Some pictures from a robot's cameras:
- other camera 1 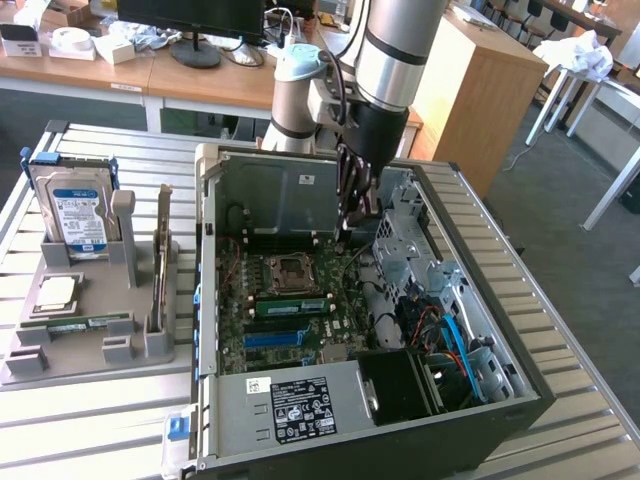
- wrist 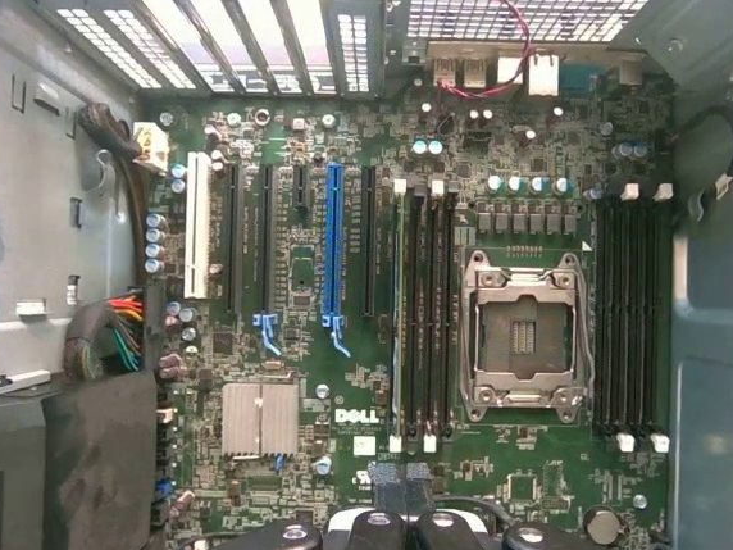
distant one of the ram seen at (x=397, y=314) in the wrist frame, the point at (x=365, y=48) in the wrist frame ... The ram seen at (x=397, y=314) in the wrist frame
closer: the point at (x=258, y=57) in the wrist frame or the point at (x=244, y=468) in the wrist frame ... The point at (x=258, y=57) in the wrist frame
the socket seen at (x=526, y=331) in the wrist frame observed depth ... 303 millimeters
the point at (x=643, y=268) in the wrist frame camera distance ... 305 millimeters
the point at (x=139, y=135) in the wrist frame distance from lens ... 285 millimeters
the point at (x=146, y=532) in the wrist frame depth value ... 275 millimeters
